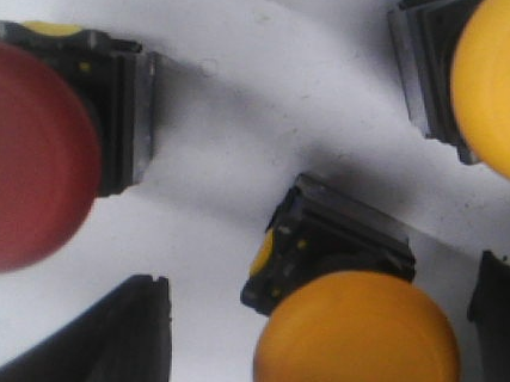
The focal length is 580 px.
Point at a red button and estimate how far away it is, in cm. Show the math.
Pixel: (19, 149)
Edges: (19, 50), (19, 266)
Span in the image = 266 − 50 = 216 px
True span ≈ 3.5 cm
Depth = focal length × true span ÷ span in the image = 580 × 3.5 ÷ 216 = 9.4 cm
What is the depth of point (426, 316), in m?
0.106
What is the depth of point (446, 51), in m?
0.132
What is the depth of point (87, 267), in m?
0.177
